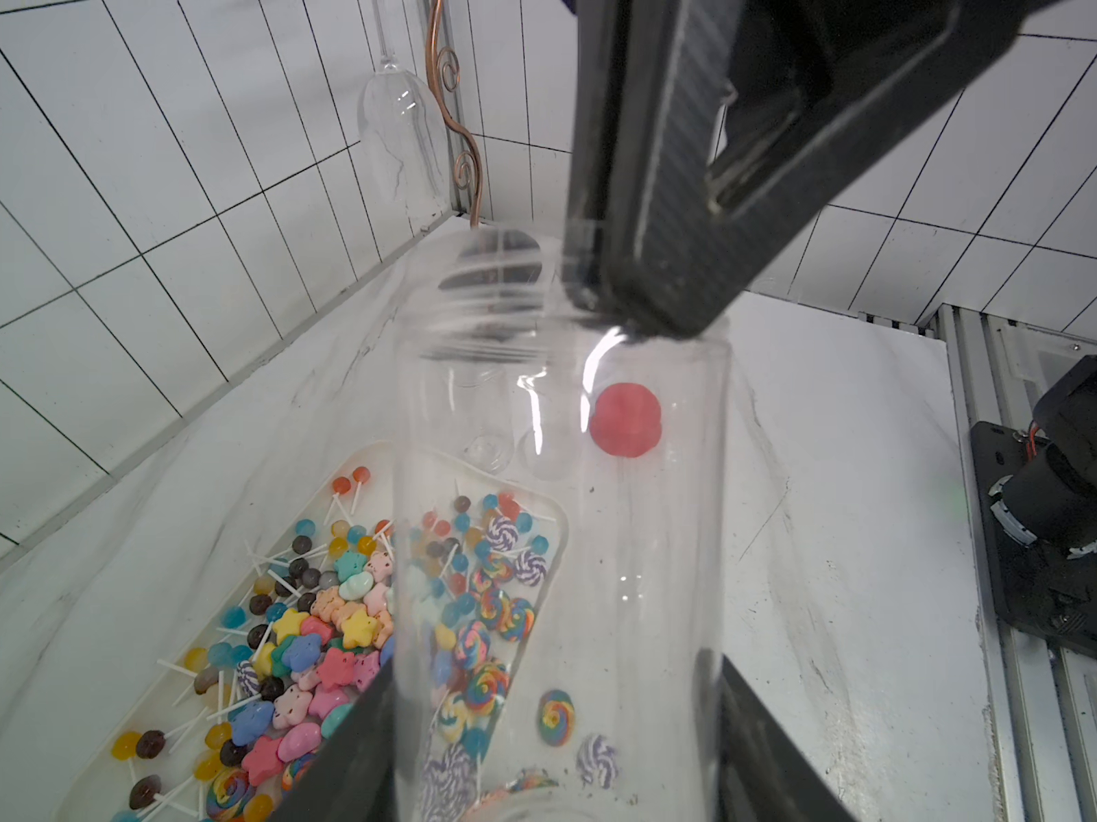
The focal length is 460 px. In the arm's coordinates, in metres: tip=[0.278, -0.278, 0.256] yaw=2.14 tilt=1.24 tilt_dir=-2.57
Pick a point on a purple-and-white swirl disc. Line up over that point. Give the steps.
Purple-and-white swirl disc: at (503, 535)
Where the gripper would land: (552, 674)
Error right in the image ≈ -0.006 m
Error up in the image ≈ 0.002 m
Image right, in the arm's axes = (cos(yaw), sin(yaw)) = (cos(2.14), sin(2.14)) = (-0.539, 0.842)
Image up, in the arm's axes = (-sin(yaw), cos(yaw)) = (-0.842, -0.539)
Move = error right × image right + error up × image up = -0.006 × (-0.539, 0.842) + 0.002 × (-0.842, -0.539) = (0.002, -0.006) m
Target = tip + move = (0.278, -0.278) + (0.002, -0.006) = (0.280, -0.284) m
Distance to move = √(0.002² + (-0.006)²) = 0.006 m
Lined up before the move (within 0.02 m)? 0.006 < 0.02, so yes
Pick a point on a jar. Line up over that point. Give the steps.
Jar: at (558, 566)
Where the gripper would land: (552, 674)
Error right in the image ≈ 0.002 m
Error up in the image ≈ 0.001 m
Image right, in the arm's axes = (cos(yaw), sin(yaw)) = (cos(2.14), sin(2.14)) = (-0.539, 0.842)
Image up, in the arm's axes = (-sin(yaw), cos(yaw)) = (-0.842, -0.539)
Move = error right × image right + error up × image up = 0.002 × (-0.539, 0.842) + 0.001 × (-0.842, -0.539) = (-0.002, 0.001) m
Target = tip + move = (0.278, -0.278) + (-0.002, 0.001) = (0.276, -0.277) m
Distance to move = √((-0.002)² + 0.001²) = 0.002 m
Lined up before the move (within 0.02 m)? 0.002 < 0.02, so yes
